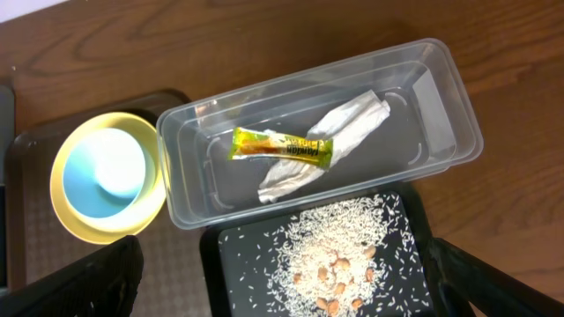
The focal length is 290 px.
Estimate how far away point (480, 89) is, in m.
0.374
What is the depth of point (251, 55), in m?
0.426
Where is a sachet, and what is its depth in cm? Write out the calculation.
Position in the image: (281, 147)
Edge pixels: (233, 143), (331, 152)
Size in pixels = √((331 - 233)² + (152 - 143)²) = 98 px
Physical size ≈ 12.7 cm
Depth = focal length · physical size / size in pixels = 290 · 12.7 / 98 = 37.6 cm
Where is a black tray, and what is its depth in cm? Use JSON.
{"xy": [220, 263], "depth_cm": 37.9}
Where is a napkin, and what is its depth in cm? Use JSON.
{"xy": [335, 144], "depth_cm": 35.8}
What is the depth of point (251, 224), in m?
0.382
